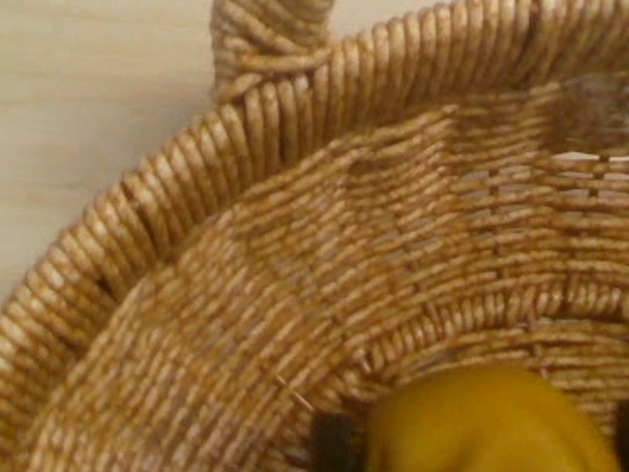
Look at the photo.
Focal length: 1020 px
From the camera, how far is point x=391, y=32?
177 millimeters or so.

Looking at this photo, what's the depth of point x=533, y=17?
That's 176 millimeters.

Check: point x=202, y=131 nearer than 390 millimeters to camera? (Y/N)
Y

What's nearer the camera in this picture, point x=266, y=82 or point x=443, y=359?
Point x=266, y=82 is closest.

Estimate the real-world distance between point x=450, y=19 and point x=266, y=82.
Roughly 33 millimeters.

